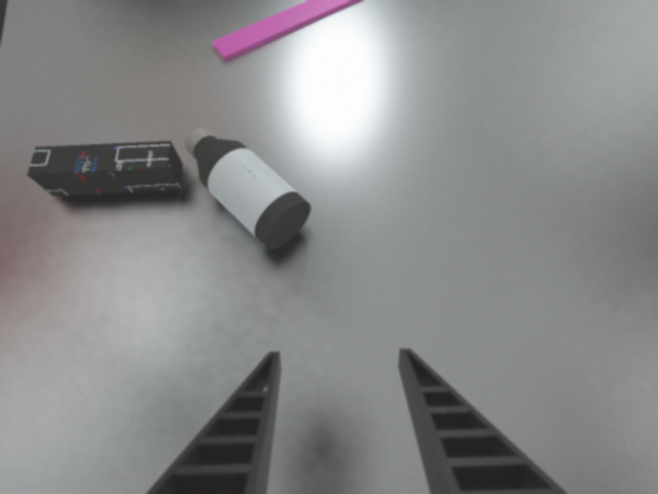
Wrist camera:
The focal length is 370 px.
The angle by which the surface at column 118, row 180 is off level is 90°.
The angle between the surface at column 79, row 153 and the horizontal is 0°.
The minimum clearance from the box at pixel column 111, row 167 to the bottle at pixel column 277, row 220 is 1.2 cm.
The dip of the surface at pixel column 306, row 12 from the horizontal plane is 1°.
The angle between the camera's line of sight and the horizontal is 66°.
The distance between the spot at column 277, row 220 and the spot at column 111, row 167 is 17.3 cm.
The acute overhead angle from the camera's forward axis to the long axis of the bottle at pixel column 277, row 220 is 48°.
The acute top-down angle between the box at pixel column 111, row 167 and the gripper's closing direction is 3°.
